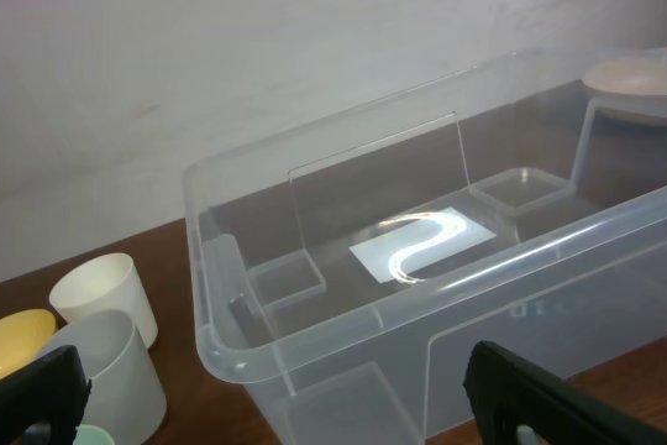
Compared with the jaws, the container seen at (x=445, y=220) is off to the right.
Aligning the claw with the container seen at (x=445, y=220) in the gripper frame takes 6.8 inches to the right and 4.4 inches down.
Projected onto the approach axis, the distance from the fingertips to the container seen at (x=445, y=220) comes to 12.3 inches.
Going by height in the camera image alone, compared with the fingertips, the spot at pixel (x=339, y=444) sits lower.
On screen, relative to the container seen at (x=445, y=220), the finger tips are lower.
